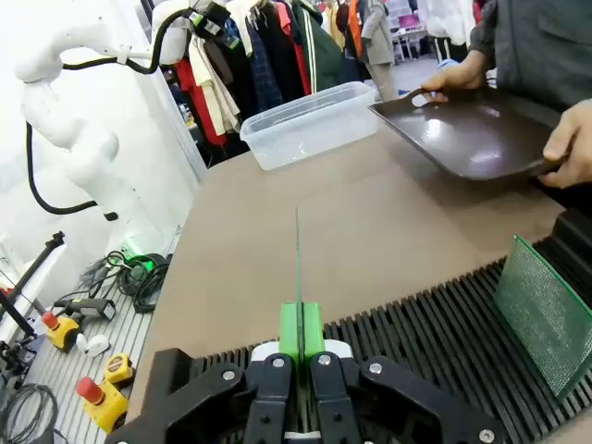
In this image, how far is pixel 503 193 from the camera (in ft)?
1.35

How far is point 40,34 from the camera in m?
0.56

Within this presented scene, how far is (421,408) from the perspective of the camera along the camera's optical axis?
89mm

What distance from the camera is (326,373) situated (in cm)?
11.0

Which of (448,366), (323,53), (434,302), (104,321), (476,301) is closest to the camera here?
(448,366)

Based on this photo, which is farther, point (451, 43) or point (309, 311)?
point (451, 43)

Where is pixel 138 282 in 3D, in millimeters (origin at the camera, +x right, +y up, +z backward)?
(-405, -134, -782)

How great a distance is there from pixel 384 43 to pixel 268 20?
1.67m

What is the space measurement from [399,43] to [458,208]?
7.75 metres

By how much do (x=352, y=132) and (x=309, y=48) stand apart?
3.837 ft

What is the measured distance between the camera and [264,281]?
1.440ft

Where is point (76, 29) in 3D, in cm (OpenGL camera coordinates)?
(-56.3, 51.4, -60.5)

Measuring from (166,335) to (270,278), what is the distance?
0.16 m

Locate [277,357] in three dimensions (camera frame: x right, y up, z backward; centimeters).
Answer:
(-0.7, -4.8, -12.0)

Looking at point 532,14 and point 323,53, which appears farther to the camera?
point 323,53

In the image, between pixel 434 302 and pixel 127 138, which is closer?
pixel 434 302

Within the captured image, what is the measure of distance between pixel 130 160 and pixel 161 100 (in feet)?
1.42

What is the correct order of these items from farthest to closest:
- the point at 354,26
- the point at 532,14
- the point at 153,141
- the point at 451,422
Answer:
the point at 354,26 → the point at 153,141 → the point at 532,14 → the point at 451,422

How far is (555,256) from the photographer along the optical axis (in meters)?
0.27

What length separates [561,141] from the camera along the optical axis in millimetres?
261

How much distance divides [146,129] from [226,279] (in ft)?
5.37

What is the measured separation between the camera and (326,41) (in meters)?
1.64

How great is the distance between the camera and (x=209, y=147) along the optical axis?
2.33 metres
